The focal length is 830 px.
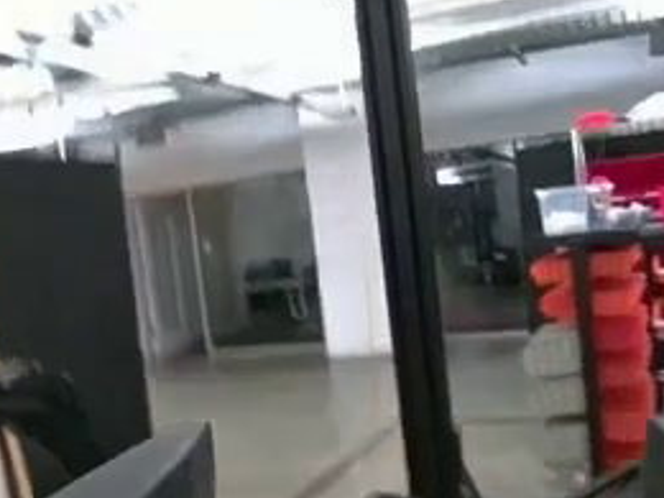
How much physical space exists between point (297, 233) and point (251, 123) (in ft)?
2.675

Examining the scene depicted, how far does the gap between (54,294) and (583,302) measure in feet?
6.104

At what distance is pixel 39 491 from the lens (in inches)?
105.12

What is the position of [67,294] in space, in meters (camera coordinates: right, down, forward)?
(-0.981, 0.175, 3.060)

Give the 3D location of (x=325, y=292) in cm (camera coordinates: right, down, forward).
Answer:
(-4.4, 31.9, 589.0)

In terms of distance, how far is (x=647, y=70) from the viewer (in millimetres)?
5081

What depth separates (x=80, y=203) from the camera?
3216 mm

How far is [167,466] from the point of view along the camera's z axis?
0.284 feet

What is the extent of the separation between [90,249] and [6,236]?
48.1 cm

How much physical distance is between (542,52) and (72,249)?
339.3 cm

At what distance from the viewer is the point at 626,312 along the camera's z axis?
259.9 cm

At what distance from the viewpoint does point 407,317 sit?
68.5 cm

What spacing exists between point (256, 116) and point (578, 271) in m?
3.425

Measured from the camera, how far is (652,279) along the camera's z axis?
2.428 m

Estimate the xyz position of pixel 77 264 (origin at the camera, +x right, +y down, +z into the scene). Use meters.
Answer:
(-0.965, 0.063, 3.140)

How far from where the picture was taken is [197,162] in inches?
224.72

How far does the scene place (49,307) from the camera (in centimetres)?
295.1
